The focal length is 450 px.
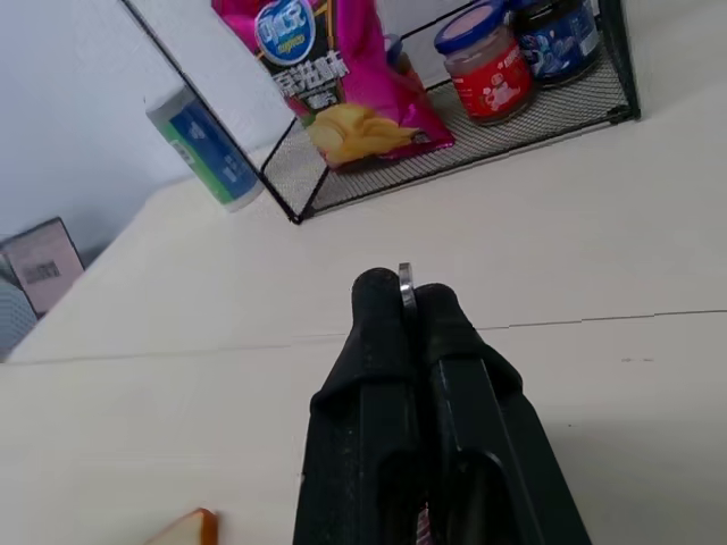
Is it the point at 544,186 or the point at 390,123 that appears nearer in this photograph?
the point at 544,186

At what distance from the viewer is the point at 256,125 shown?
2.219 feet

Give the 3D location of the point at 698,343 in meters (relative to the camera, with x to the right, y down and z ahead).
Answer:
(0.139, 0.030, 0.180)

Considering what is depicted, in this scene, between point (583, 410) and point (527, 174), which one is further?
point (527, 174)

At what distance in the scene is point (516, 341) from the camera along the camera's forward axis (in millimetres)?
225

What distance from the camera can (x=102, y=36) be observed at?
25.47 inches

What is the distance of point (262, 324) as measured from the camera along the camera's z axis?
354 mm

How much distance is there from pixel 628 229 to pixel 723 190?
0.047 metres

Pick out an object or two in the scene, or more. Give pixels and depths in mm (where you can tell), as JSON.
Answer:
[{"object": "pink crisp bag", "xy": [331, 81], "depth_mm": 354}, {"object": "wire rack", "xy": [454, 132]}, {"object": "red-lidded jar", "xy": [482, 66], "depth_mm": 347}, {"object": "blue-lidded jar", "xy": [559, 28], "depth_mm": 337}]

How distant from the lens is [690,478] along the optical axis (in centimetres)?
15.2

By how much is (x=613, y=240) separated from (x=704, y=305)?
0.195 feet

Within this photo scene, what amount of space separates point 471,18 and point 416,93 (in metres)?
0.069

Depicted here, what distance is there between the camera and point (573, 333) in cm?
21.2

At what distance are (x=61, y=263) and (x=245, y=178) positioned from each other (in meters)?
0.681

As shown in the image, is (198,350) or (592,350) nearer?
(592,350)

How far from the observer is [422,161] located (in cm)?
39.7

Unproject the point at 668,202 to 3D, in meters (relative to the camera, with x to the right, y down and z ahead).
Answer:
(0.166, -0.037, 0.237)

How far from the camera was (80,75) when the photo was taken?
709mm
